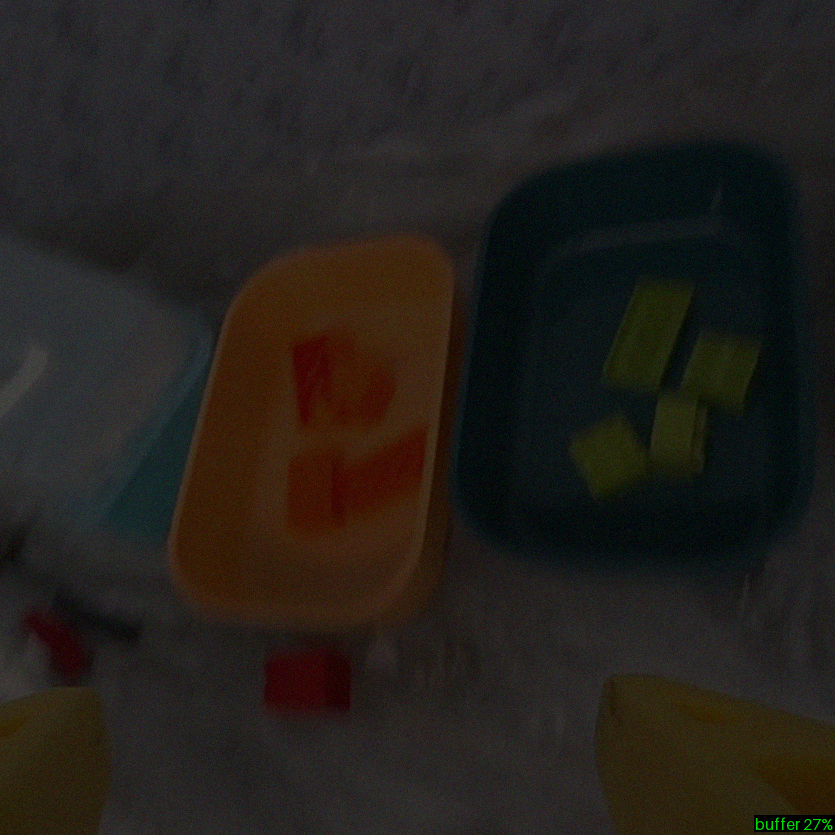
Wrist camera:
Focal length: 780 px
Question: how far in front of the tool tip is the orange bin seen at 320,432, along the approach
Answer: 40.4cm

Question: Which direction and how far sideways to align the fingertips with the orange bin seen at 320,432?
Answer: left: 1.4cm

